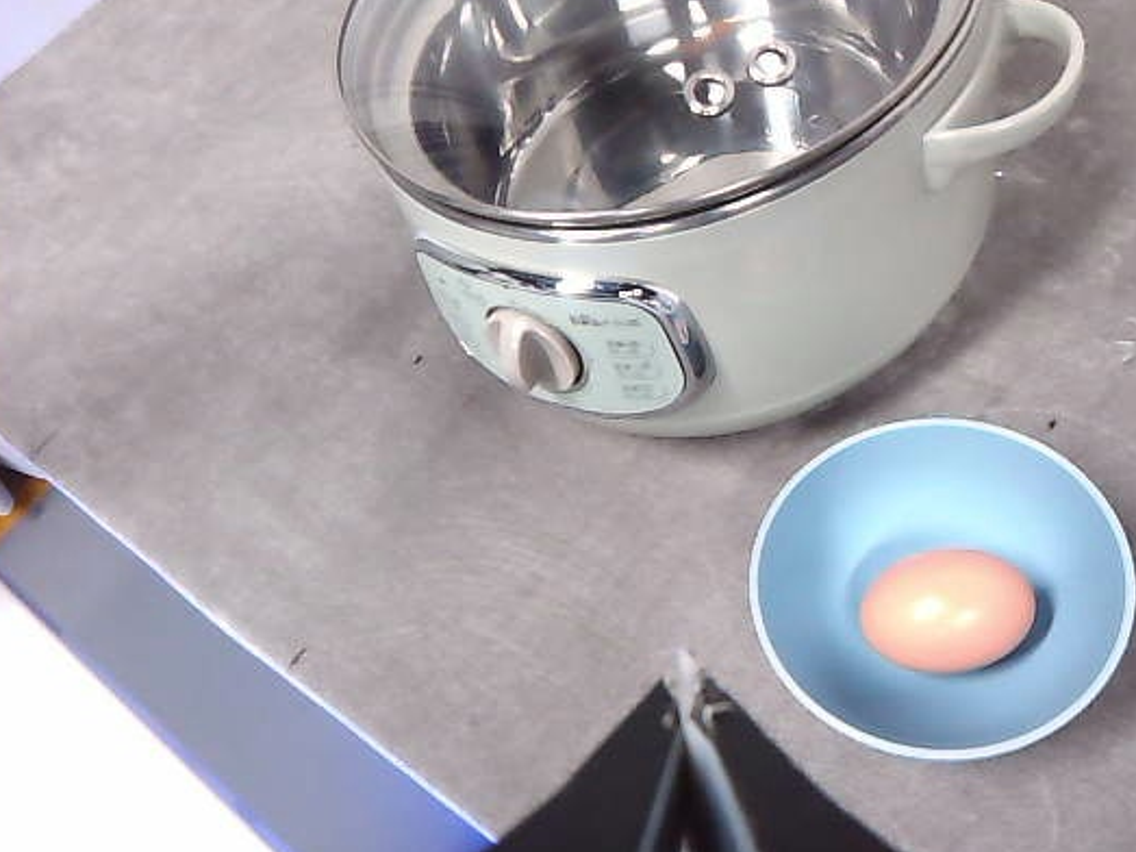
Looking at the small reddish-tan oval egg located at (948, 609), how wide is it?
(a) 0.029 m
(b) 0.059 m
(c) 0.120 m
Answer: b
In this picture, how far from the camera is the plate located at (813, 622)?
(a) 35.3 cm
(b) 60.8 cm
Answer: a
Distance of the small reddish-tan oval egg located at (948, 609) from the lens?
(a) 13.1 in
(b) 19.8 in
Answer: a
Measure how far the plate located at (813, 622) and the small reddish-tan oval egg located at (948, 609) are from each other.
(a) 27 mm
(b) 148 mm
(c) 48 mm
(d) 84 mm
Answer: c
